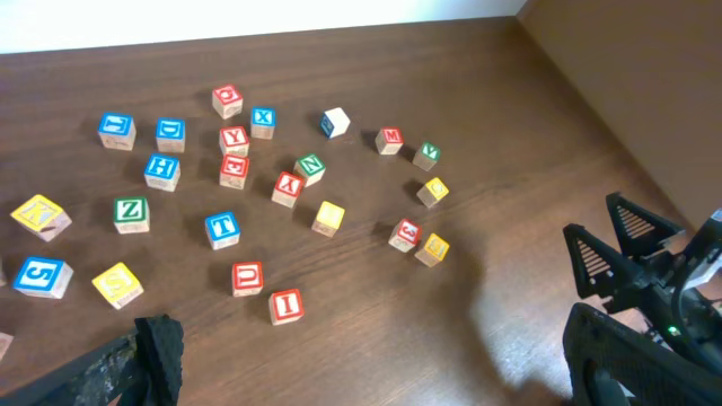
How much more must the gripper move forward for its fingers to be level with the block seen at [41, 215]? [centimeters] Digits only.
25
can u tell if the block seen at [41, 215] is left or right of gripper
left
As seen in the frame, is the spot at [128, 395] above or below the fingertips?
below
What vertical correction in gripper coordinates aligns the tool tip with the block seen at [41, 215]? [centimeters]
down by 10
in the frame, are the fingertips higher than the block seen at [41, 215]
no
